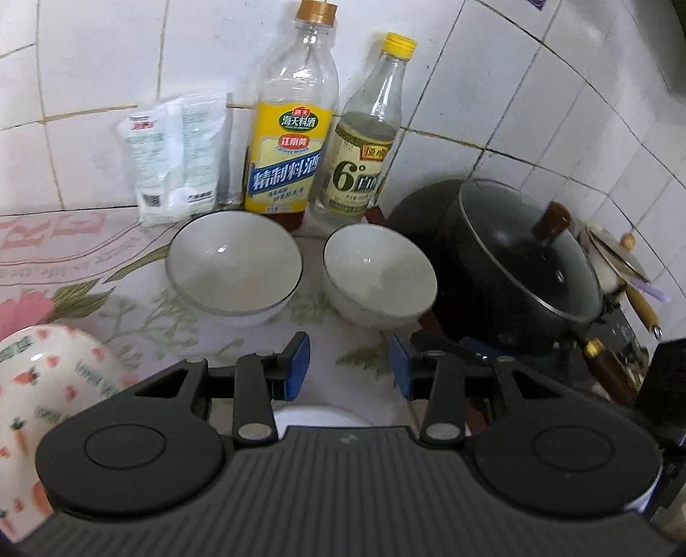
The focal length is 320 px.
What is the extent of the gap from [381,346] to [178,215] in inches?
10.38

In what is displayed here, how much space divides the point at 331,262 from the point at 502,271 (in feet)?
0.579

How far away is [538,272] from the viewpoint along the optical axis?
306mm

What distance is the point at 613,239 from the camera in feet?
1.764

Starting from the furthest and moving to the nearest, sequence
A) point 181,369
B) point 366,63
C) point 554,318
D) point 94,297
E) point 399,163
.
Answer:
point 399,163, point 366,63, point 554,318, point 94,297, point 181,369

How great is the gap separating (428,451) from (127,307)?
0.306 m

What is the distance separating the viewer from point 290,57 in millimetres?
252

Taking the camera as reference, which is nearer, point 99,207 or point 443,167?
point 99,207

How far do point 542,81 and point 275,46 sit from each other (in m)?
0.398

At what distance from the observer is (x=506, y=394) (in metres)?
0.071

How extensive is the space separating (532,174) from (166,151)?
612 mm

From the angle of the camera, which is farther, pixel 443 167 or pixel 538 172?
pixel 538 172

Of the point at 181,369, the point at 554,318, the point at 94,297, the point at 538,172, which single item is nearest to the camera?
the point at 181,369

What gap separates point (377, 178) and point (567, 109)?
40.8cm

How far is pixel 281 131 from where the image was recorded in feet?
0.926

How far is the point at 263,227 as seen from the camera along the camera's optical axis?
0.308 m

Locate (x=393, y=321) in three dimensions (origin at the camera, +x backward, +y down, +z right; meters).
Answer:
(-0.277, 0.049, 0.041)

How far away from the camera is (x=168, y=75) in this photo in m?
0.248

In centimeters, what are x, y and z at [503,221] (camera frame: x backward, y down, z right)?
(-35.3, -5.3, 19.1)

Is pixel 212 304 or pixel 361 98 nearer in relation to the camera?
pixel 212 304

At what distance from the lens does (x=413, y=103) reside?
36.7cm

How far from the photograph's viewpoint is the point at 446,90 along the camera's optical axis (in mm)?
360

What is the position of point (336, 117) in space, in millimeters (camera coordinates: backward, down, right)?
(-352, -175, -12)
